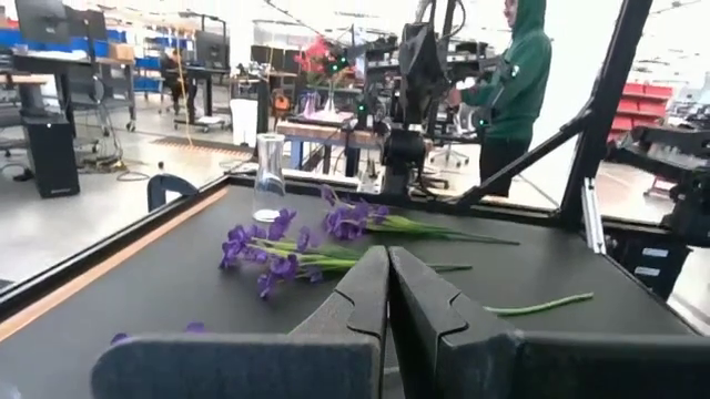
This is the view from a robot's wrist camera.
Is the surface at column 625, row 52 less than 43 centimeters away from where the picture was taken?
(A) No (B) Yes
(A)
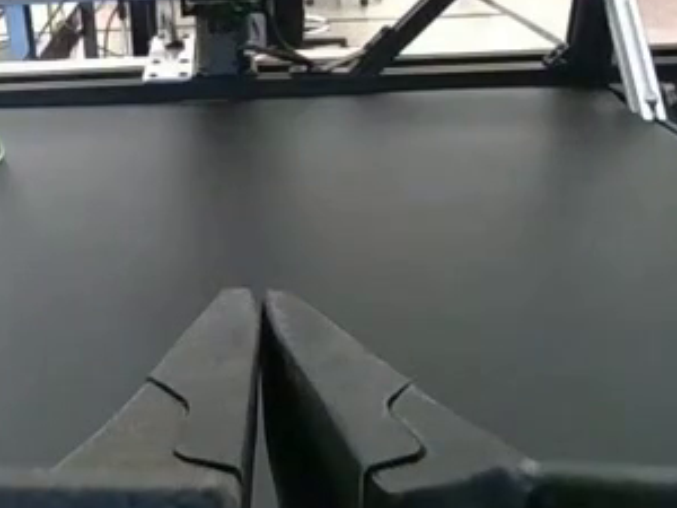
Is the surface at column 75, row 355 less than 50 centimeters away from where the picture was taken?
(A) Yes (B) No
(A)
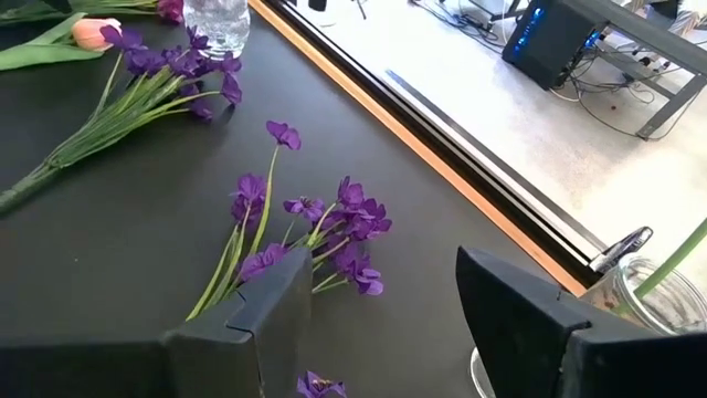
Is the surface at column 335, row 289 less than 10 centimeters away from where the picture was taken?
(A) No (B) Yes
(A)
